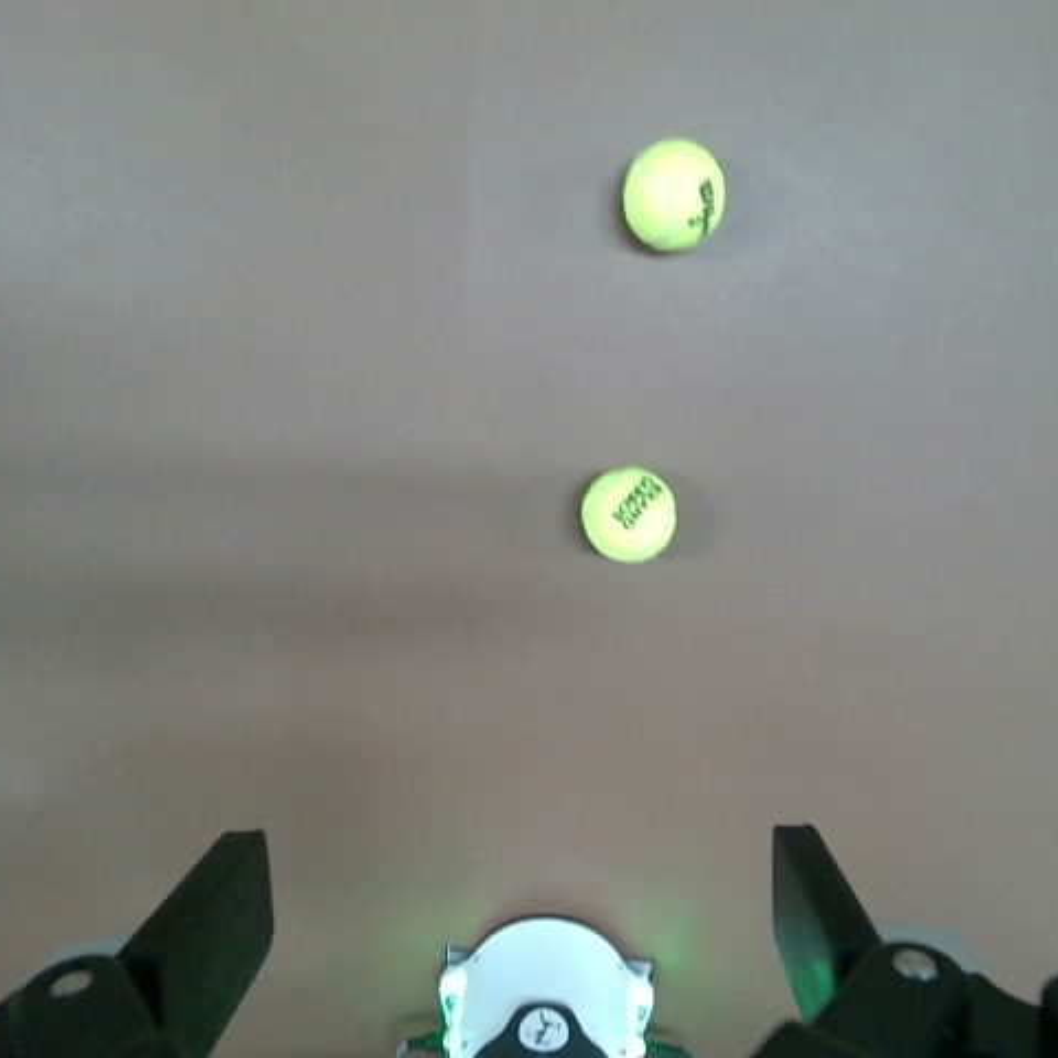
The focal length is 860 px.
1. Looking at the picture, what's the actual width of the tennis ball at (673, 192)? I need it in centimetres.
6.5
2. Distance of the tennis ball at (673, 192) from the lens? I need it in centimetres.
54.6
